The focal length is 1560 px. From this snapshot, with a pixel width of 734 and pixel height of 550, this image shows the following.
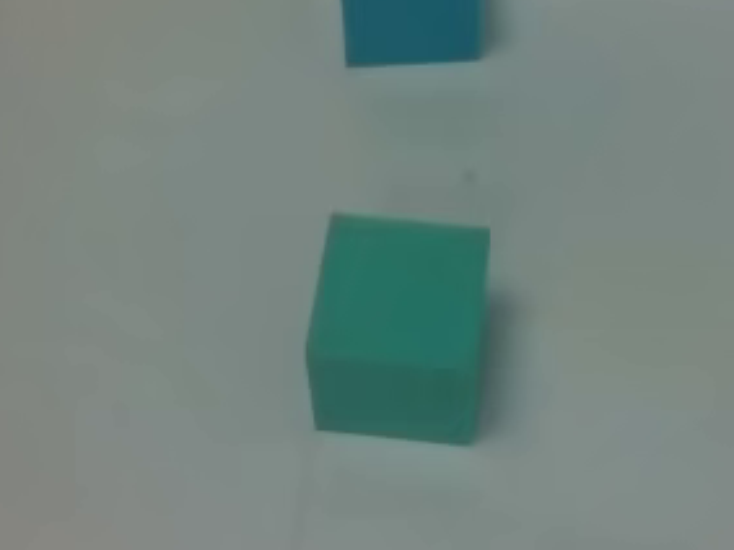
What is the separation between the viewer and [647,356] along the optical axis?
0.40m

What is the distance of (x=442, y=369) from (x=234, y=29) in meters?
0.16

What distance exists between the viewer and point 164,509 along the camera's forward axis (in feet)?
1.25

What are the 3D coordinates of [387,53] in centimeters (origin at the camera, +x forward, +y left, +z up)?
(45.8, -0.6, 6.5)

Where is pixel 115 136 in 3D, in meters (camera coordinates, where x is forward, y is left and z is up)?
(0.452, 0.073, 0.040)

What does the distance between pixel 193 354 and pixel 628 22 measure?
0.561 feet

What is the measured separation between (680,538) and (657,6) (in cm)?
17.8

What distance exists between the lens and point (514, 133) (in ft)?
1.47

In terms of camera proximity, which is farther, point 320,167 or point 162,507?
point 320,167

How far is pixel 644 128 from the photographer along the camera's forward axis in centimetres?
44.6

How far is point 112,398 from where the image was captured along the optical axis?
400 mm

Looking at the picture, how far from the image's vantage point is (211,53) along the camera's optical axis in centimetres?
47.1

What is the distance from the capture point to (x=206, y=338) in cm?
41.0

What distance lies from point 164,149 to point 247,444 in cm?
10.1

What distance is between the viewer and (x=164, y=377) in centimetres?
40.3

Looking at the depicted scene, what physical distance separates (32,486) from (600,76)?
20.0 centimetres

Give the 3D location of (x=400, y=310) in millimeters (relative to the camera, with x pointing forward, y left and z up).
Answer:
(364, -8, -8)

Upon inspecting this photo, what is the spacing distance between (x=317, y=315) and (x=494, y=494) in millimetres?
62

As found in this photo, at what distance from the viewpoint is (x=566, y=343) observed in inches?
15.90

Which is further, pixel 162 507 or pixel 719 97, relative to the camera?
pixel 719 97
